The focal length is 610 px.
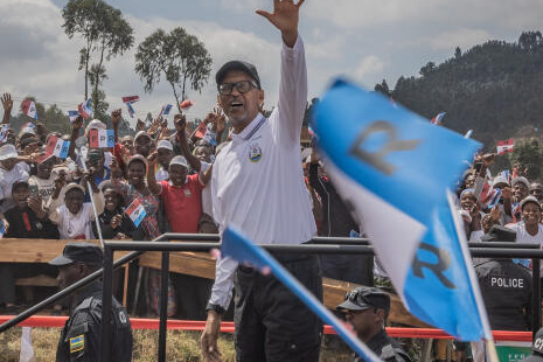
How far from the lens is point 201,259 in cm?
721

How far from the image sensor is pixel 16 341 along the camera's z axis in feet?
22.0

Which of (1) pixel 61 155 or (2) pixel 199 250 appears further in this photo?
(1) pixel 61 155

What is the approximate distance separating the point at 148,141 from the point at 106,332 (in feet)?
24.1

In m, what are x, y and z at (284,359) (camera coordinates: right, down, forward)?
(0.06, 0.81, 2.80)

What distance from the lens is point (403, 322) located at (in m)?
6.52

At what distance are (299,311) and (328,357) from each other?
165 inches

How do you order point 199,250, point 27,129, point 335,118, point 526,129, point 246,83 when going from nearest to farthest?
point 335,118 → point 199,250 → point 246,83 → point 27,129 → point 526,129

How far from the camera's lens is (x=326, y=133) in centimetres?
164

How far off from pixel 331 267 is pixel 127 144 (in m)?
5.68

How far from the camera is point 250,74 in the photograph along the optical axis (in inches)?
122

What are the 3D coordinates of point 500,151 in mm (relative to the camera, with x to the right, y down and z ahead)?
(4864, -639, 13096)

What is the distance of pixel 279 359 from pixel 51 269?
577 cm

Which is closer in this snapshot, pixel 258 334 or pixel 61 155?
pixel 258 334

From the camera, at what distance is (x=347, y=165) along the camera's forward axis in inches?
64.6

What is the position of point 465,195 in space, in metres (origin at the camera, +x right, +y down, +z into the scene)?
(2.62, 0.19, 8.32)

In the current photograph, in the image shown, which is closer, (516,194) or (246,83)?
(246,83)

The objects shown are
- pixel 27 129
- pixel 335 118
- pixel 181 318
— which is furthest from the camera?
pixel 27 129

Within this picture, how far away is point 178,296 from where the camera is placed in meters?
7.47

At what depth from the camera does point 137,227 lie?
7.44 m

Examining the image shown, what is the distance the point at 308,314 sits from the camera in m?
2.81

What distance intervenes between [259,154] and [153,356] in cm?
410

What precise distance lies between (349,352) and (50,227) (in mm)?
4080
